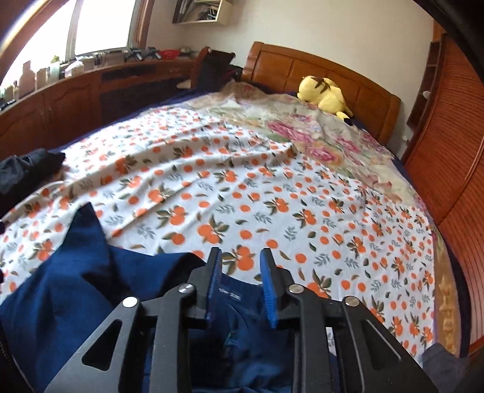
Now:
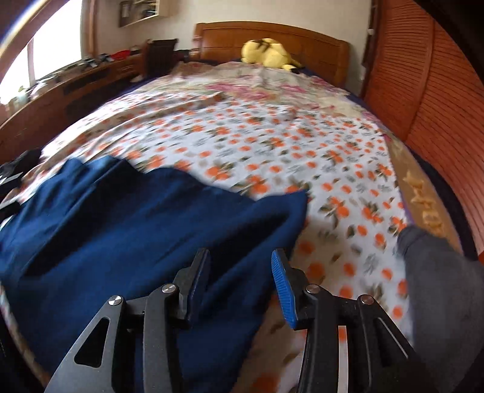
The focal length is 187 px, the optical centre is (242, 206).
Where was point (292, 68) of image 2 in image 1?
[345, 117]
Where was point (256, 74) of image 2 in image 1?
[313, 118]
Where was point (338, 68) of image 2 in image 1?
[384, 122]
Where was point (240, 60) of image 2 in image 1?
[295, 94]
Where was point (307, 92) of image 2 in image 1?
[361, 153]
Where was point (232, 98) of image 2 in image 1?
[303, 155]
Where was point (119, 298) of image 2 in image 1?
on the gripper
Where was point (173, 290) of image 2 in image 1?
on the gripper
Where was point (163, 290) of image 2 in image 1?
on the gripper
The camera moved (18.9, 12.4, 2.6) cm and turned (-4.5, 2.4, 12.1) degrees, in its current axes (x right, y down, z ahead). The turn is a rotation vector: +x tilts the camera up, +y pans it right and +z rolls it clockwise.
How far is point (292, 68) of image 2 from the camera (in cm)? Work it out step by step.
Same point in image 1: (345, 117)
Lens distortion: too large to triangulate
Depth ≈ 105.4 cm
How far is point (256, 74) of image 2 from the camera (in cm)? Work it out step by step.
Same point in image 1: (313, 118)
Lens distortion: too large to triangulate
Depth ≈ 100.3 cm
